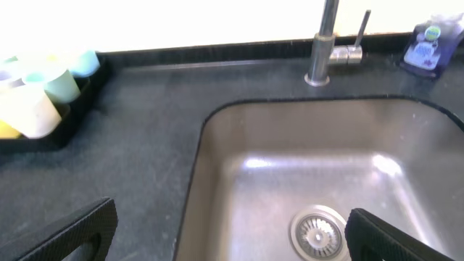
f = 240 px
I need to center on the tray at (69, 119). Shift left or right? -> Looks like left.
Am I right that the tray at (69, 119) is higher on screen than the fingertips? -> Yes.
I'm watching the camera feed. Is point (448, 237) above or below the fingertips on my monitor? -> In the photo, point (448, 237) is below the fingertips.
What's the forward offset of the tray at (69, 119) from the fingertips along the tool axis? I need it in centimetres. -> 26.8 centimeters from the fingertips.
